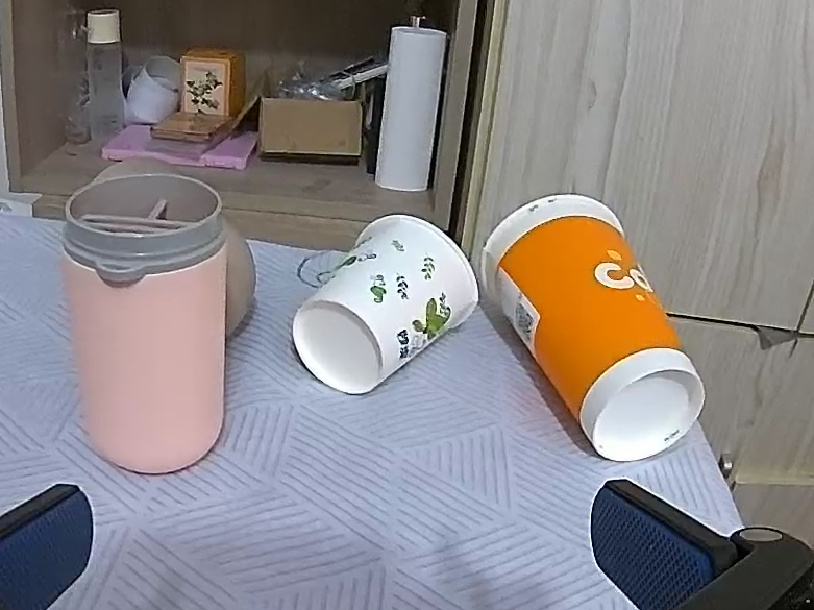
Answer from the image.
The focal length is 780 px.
Input: If the pink cup at (150, 337) were pushed sideways toward the image's nearest edge, would it go left or right?
Output: left
Input: Would the orange paper cup at (594, 319) have to move rightward in the picture to reach its centre?
Output: no
Input: Shifting my gaze from the pink cup at (150, 337) to the orange paper cup at (594, 319) in this shot, do my eyes move left or right?
Output: right
